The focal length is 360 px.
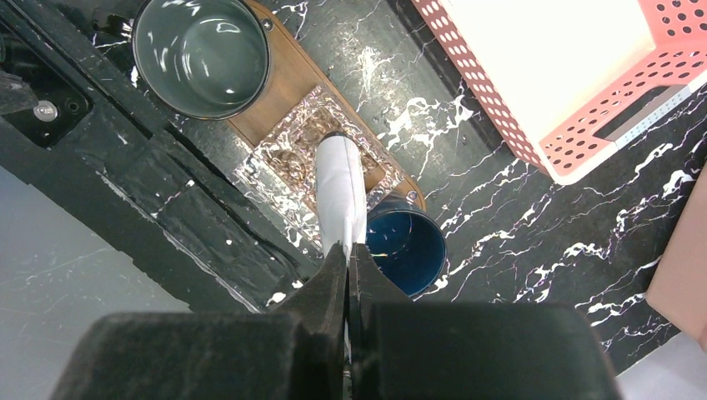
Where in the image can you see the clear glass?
(292,158)

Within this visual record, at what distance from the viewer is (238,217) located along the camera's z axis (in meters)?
0.41

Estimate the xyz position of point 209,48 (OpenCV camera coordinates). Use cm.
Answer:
(-12.6, -13.5, 31.3)

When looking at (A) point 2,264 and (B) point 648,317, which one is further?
(B) point 648,317

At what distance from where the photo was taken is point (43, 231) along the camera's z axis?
0.38 metres

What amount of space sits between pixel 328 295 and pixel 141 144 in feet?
1.19

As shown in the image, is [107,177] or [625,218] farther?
[625,218]

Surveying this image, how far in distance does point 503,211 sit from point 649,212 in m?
0.20

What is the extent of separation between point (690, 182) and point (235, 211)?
1.869 ft

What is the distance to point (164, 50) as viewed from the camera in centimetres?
27.5

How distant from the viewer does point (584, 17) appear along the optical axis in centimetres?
37.4

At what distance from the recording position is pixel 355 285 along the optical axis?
0.10 m

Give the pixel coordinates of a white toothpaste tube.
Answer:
(341, 192)

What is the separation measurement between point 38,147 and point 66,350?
0.24 m

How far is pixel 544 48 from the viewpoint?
38.0 centimetres

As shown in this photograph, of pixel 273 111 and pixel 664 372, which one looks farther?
pixel 664 372

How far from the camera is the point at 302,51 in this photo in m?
0.33

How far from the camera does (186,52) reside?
30.7cm

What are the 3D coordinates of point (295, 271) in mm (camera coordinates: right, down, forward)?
(-70, 81, 434)
